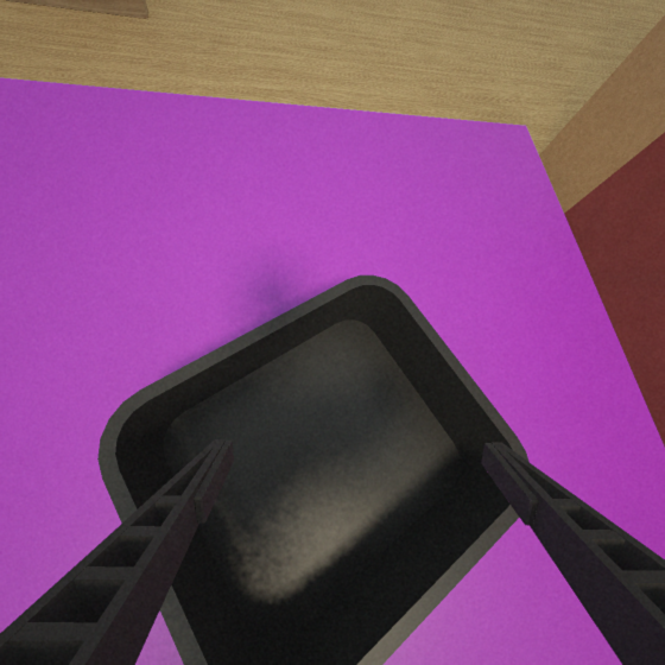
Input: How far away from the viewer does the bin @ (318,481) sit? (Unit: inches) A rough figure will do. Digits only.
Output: 8
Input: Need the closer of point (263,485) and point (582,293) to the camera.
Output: point (263,485)
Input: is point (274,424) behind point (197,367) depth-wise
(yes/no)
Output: Yes
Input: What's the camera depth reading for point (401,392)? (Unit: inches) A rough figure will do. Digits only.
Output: 9
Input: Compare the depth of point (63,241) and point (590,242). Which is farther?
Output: point (590,242)
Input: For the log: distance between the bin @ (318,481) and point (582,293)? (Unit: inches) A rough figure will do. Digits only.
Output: 12
